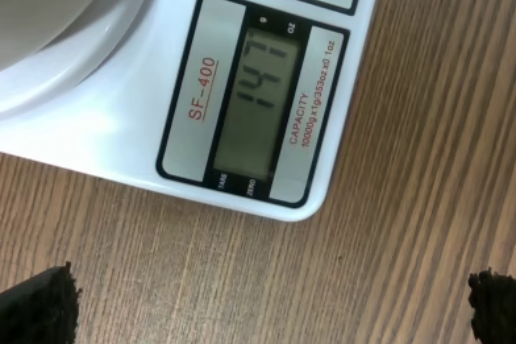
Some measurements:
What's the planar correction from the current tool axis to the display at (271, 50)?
0 cm left, then 3 cm up

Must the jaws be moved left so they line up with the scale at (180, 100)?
Yes

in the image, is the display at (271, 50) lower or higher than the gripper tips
Higher

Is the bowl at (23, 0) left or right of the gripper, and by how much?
5 cm left

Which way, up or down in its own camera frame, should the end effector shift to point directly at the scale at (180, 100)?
Up

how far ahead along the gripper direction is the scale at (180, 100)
Around 7 cm

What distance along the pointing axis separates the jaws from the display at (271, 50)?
Around 8 cm

